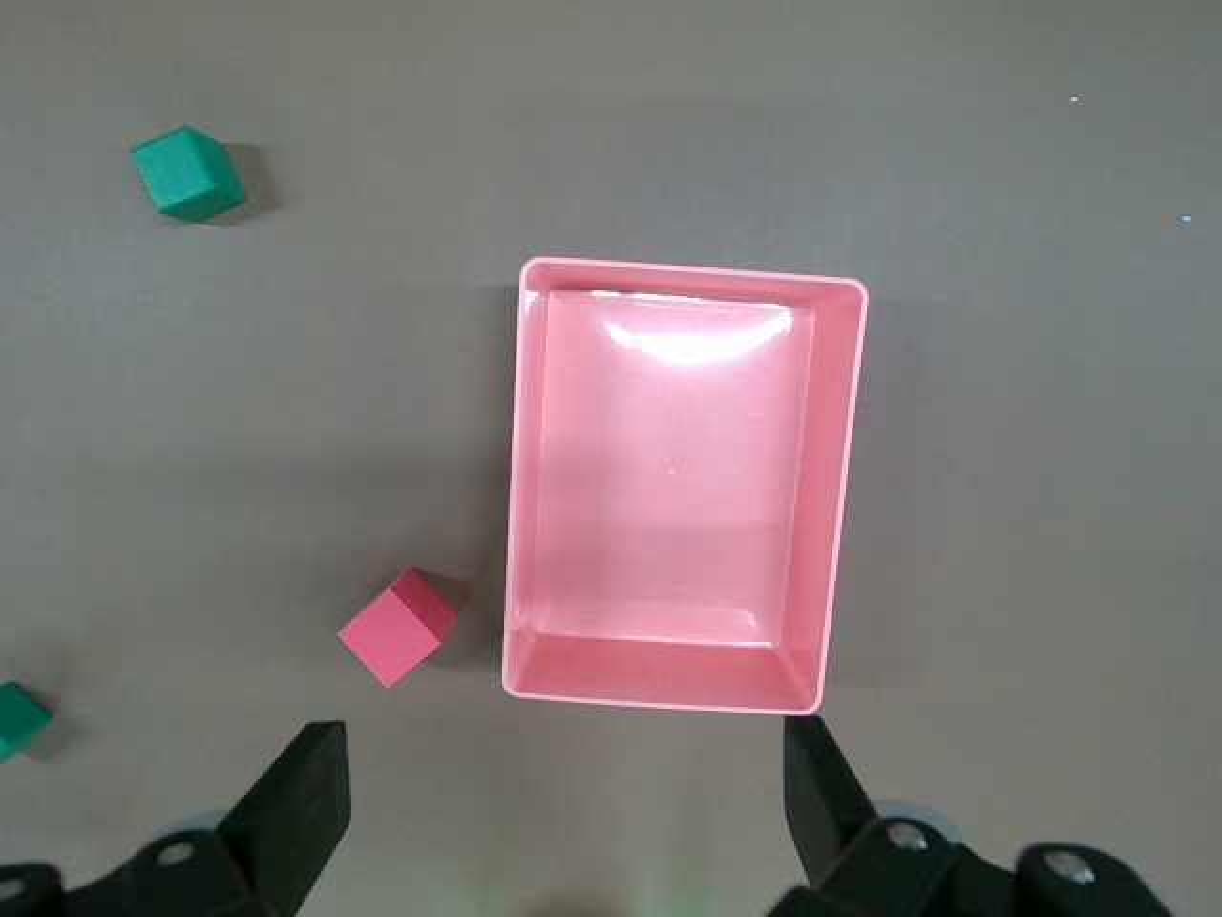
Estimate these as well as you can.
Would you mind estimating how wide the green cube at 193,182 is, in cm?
Approximately 6.2 cm.
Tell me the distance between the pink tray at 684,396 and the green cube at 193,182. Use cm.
Approximately 40.6 cm.
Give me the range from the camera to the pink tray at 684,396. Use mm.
Approximately 613 mm.
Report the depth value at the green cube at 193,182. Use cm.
Approximately 54.3 cm.
